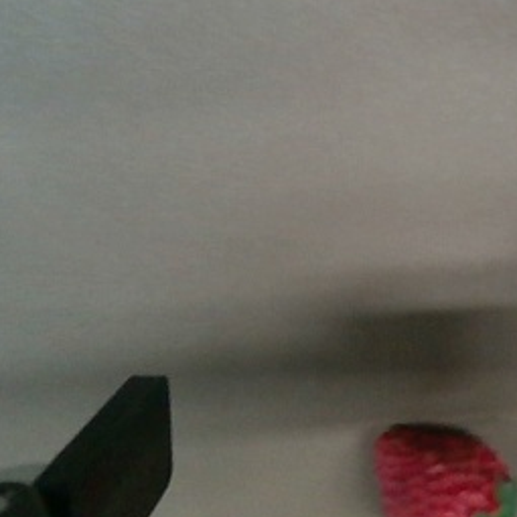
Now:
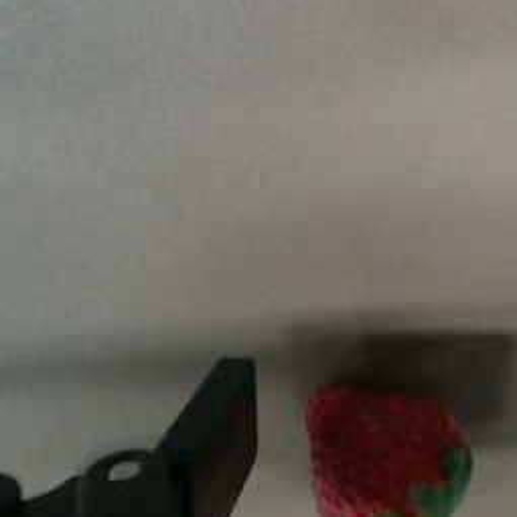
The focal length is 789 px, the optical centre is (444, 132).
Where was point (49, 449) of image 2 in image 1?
hidden
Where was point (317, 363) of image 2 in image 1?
[376, 411]
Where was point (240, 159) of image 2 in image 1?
[310, 240]
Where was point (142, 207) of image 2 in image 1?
[226, 283]
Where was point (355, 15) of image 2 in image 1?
[408, 120]
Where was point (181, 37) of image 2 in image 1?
[261, 141]
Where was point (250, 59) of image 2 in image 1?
[320, 158]
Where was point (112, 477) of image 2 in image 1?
on the gripper
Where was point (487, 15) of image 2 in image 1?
out of view
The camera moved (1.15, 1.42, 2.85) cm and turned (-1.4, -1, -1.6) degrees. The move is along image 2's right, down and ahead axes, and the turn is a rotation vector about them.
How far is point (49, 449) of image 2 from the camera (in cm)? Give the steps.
Match in image 1: hidden, so can't triangulate
Depth by eye ≈ 17.2 cm
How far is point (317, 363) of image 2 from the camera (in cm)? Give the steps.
Match in image 1: (376, 411)
Lens distortion: small
Corrected for the turn = (376, 411) rotated by (1.4, 1, 1.6) degrees = (383, 387)
Disparity in x = 383 - 317 = 66 px
Pixels from centre = 383 - 444 = -61 px
Depth = (focal length × move right - pixels from centre × move ahead) / disparity = (789 × 1.15 - (-61) × 2.85) / 66 = (907.35 - (-173.85)) / 66 = 1081.2 / 66 = 16.4 cm
